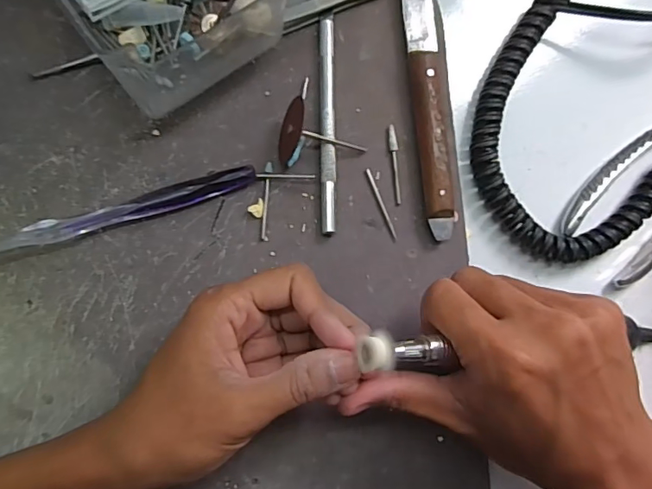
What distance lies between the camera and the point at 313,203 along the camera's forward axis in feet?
0.905

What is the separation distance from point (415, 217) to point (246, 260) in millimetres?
99

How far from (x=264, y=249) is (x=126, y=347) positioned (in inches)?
3.66

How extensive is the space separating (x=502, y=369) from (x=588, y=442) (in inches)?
2.18

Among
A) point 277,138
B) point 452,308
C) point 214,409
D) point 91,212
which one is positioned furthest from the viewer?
point 277,138

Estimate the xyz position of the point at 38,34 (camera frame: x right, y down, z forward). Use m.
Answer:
(-0.154, -0.111, 0.258)

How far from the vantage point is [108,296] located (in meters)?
0.255

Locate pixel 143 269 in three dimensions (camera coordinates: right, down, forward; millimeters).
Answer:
(-100, 14, 259)

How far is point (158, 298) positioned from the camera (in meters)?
0.259

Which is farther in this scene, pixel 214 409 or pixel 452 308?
pixel 452 308

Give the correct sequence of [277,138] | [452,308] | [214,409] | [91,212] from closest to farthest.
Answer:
1. [214,409]
2. [452,308]
3. [91,212]
4. [277,138]

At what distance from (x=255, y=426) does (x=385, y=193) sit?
14.8 cm

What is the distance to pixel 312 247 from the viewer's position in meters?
0.274

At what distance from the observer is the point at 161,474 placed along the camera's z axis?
19.2cm

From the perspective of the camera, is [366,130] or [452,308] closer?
[452,308]

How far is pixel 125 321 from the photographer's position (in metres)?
0.254

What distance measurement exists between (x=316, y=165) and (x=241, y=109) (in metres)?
0.052

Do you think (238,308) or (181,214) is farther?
(181,214)

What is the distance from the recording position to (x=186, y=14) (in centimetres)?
25.2

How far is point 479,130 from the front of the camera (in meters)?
0.289

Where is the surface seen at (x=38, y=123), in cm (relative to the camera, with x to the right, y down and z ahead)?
(-15.6, -6.5, 25.8)

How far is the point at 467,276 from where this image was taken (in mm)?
235

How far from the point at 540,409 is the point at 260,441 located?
0.143 meters
